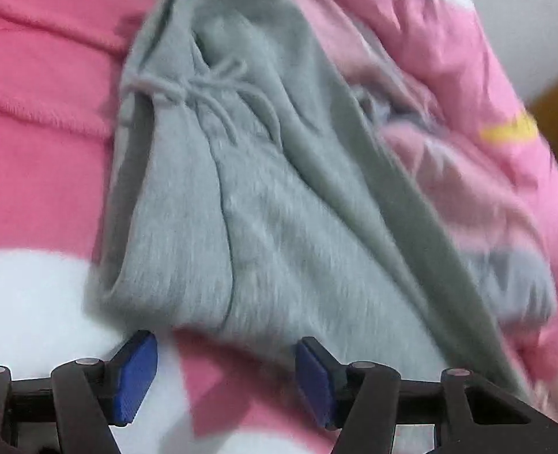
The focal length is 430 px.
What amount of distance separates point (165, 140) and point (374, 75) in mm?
339

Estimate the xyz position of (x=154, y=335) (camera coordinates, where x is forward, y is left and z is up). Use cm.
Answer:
(13.3, 4.0, -3.5)

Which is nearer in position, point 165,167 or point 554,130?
point 165,167

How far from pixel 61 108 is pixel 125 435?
0.131 meters

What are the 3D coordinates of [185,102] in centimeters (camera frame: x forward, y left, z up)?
(20.7, 4.6, 6.2)

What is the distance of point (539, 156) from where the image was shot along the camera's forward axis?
2.171 feet

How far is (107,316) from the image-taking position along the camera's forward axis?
12.7 centimetres

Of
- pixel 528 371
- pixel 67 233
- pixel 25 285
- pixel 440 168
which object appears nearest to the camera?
pixel 25 285

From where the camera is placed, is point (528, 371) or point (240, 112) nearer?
point (240, 112)

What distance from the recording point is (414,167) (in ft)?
1.595

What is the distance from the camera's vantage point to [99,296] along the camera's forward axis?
0.419 ft

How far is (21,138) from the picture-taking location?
0.138 meters

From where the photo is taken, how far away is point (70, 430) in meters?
0.067

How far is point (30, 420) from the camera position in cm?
7.8

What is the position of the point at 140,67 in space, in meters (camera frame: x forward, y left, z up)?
(0.213, 0.072, 0.087)

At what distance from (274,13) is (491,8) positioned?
2.479m

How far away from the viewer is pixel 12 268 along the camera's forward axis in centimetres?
10.8

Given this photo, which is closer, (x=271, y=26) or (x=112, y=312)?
(x=112, y=312)

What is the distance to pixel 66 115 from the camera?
160mm

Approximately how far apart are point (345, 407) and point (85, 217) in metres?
0.107

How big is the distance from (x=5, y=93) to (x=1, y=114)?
11mm

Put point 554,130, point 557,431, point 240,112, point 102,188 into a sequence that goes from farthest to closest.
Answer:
point 554,130 > point 240,112 > point 102,188 > point 557,431

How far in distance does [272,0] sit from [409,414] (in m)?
0.300
